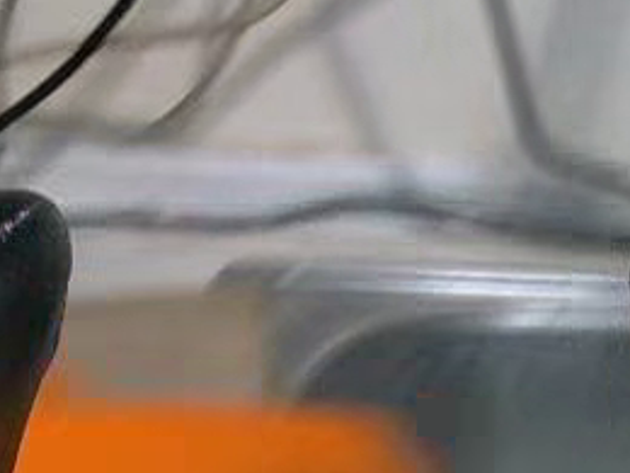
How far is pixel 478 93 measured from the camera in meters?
0.54

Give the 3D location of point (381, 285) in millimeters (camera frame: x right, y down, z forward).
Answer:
(31, 22, 464)

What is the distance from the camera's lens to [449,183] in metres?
0.55

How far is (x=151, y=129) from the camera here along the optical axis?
0.53 m

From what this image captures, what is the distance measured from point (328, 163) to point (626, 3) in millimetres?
179

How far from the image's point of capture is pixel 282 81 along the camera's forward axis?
52.9 cm

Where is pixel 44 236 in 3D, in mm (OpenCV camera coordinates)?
(-26, 0, 95)

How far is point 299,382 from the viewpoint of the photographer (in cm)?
37.6

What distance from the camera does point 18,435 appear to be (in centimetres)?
8.8

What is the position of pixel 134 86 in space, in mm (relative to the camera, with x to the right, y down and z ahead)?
(-97, -81, 524)

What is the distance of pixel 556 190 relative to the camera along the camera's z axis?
544mm

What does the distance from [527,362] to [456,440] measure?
47mm

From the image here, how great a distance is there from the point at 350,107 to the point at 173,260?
136mm

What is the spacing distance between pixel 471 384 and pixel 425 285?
50 mm

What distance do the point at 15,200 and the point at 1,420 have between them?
0.02 metres

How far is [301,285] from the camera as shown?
0.46m

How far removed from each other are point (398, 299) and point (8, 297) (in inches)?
14.72

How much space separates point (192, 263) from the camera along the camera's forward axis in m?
0.47
